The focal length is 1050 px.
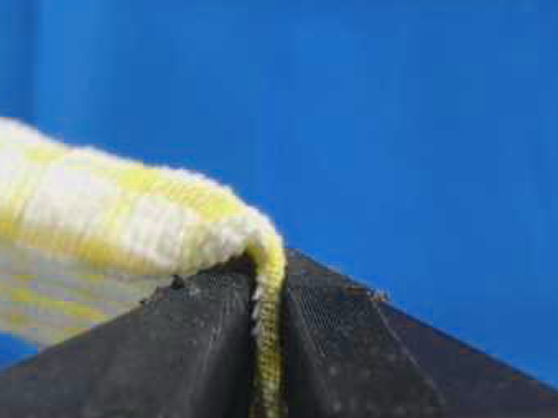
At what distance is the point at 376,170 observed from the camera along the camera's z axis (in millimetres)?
322

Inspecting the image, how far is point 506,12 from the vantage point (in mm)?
349

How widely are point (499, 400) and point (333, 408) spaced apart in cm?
1.5

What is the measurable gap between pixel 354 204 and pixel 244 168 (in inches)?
1.37

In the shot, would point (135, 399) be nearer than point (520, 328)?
Yes

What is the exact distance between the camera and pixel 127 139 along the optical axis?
31.1 centimetres

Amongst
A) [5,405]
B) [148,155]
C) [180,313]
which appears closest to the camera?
[5,405]

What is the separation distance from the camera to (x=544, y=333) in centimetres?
31.1

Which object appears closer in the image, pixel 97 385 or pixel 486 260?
pixel 97 385

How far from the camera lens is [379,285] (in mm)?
307

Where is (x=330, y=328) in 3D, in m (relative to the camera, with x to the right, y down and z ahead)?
(0.006, 0.014, 0.119)

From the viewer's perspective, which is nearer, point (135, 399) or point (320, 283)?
point (135, 399)

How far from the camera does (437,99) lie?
33.4cm

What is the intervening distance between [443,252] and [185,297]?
19.2 cm

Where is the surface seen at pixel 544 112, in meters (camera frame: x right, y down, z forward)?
(0.085, -0.031, 0.339)

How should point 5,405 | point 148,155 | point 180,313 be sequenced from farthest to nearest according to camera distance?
point 148,155
point 180,313
point 5,405

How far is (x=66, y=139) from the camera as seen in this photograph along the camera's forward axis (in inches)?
12.11

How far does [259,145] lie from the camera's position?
0.32 meters

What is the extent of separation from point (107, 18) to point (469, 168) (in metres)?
0.12

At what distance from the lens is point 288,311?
130mm

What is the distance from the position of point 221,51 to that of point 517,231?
0.11 meters

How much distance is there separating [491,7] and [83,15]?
0.13 metres

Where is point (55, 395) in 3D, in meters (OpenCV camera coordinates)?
(-0.021, 0.017, 0.096)
